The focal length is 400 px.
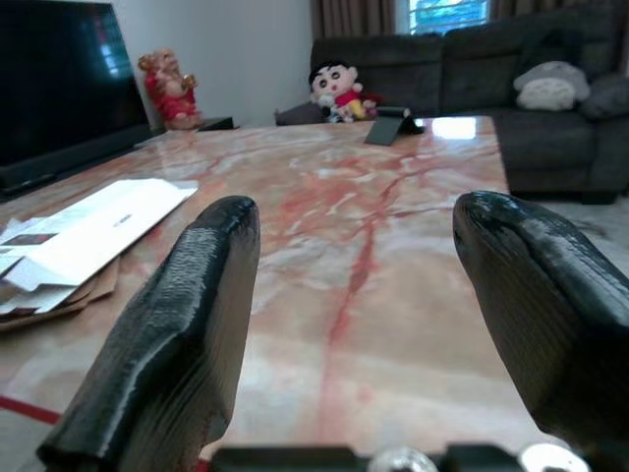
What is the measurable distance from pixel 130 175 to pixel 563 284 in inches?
32.85

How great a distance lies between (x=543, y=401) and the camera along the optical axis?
0.067 meters

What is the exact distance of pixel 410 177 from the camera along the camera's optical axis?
1.822 feet

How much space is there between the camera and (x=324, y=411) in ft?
0.744

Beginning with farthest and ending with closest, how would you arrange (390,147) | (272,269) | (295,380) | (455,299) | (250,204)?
(390,147) → (272,269) → (455,299) → (295,380) → (250,204)

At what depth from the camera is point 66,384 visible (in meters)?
0.274

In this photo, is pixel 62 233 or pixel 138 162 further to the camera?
pixel 138 162

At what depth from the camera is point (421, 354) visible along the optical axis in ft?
0.839

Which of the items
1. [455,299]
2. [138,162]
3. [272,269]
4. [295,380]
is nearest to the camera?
[295,380]

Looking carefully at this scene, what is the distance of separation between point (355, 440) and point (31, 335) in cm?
28.6

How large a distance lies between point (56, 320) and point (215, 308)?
1.200 ft

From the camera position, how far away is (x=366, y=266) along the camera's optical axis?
14.18 inches

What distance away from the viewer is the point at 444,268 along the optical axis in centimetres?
34.1

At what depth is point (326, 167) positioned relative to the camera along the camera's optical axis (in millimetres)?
652

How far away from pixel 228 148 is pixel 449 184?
0.518m

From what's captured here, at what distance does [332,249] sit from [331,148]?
1.296ft

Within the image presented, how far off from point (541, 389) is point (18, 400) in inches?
12.65

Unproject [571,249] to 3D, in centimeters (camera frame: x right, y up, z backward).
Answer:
(4.0, -0.3, -6.3)

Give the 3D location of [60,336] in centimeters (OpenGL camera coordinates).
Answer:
(-20.7, -8.7, -32.7)

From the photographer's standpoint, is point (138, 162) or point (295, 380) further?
point (138, 162)

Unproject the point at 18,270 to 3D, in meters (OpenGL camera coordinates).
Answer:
(-0.261, -0.037, -0.355)

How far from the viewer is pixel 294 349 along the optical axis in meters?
0.275

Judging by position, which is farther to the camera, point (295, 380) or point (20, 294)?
point (20, 294)
